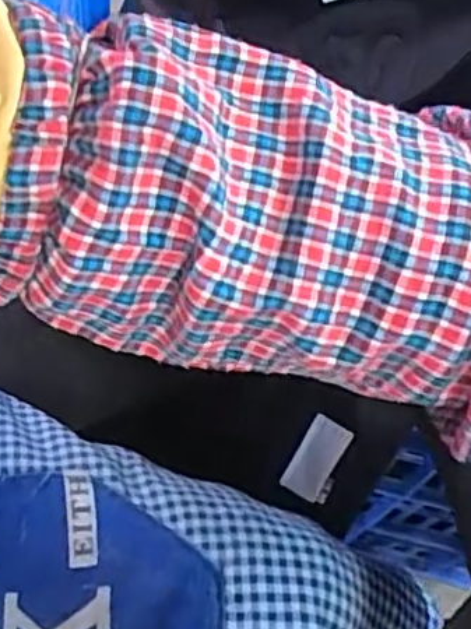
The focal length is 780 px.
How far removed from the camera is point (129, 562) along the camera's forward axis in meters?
0.464

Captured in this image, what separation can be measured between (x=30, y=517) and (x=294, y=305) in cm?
30.2

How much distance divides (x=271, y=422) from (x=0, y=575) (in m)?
0.250

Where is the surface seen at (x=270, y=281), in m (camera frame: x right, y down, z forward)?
(0.010, -0.010, 0.239)

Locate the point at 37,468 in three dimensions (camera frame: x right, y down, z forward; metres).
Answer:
(-0.123, 0.094, 0.493)

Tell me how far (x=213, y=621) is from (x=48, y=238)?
0.982 feet

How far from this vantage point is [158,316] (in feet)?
0.859

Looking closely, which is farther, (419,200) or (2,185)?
(419,200)

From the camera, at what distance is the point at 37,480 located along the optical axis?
0.488 meters

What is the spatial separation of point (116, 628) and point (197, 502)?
0.083 metres

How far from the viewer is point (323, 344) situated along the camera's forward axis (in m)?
0.253

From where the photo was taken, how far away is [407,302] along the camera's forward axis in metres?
0.243

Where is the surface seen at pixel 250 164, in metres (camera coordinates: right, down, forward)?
(0.005, -0.046, 0.238)

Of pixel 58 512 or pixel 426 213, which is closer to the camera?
pixel 426 213

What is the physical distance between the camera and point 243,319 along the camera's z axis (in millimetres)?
246

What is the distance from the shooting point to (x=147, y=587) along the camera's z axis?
45.7cm

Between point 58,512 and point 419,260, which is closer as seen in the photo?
point 419,260

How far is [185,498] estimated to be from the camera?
49.7 centimetres

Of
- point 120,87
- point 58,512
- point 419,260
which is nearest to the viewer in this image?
point 120,87

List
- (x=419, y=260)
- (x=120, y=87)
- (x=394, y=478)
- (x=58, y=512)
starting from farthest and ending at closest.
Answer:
(x=394, y=478) > (x=58, y=512) > (x=419, y=260) > (x=120, y=87)

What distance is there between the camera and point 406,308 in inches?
9.61

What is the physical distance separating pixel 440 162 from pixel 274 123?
5.2 centimetres
